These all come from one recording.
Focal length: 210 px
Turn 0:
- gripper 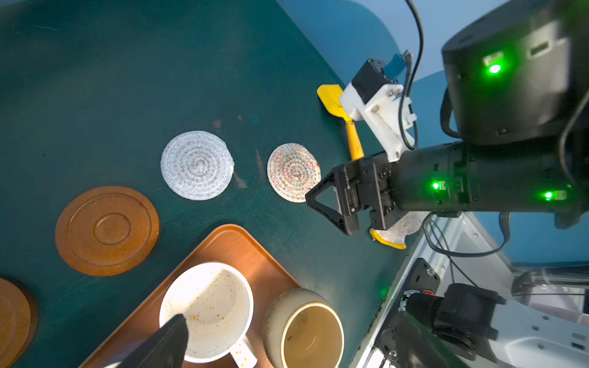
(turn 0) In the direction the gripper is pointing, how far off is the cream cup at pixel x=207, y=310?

132 mm

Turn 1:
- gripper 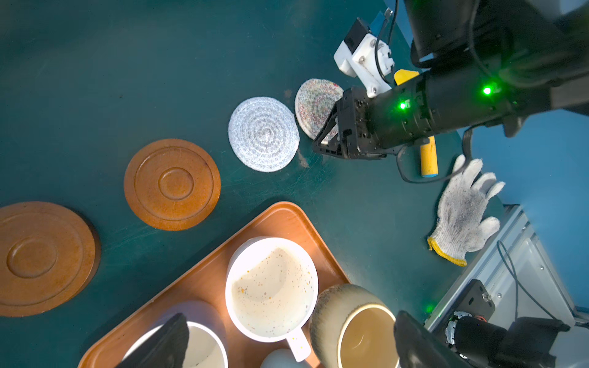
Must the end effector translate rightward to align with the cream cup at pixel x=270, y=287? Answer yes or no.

No

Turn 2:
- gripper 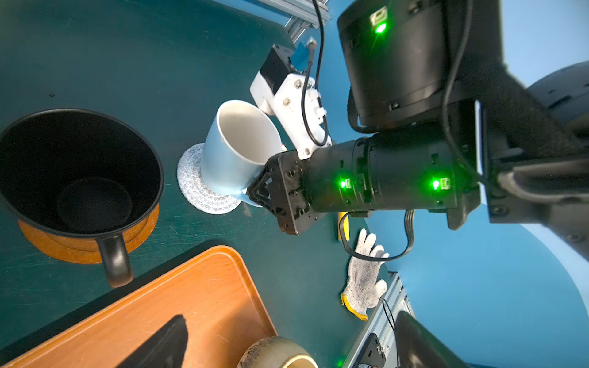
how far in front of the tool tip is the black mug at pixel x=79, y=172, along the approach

135 mm

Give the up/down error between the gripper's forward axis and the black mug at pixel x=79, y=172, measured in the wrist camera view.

21 mm up

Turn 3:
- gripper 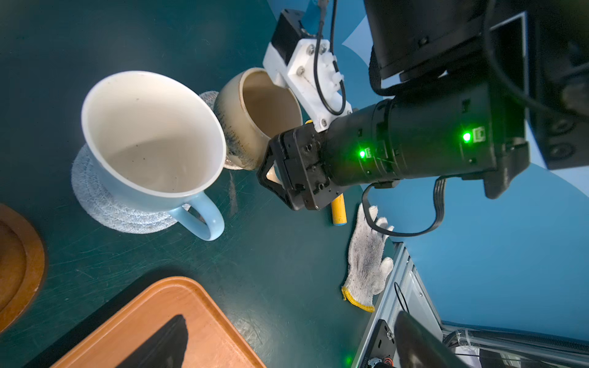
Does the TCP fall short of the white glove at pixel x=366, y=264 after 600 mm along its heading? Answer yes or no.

No

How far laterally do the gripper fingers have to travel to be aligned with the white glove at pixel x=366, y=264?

156 mm to the right

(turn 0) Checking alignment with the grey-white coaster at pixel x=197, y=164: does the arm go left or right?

Left

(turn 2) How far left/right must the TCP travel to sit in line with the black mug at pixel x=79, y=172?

206 mm to the left

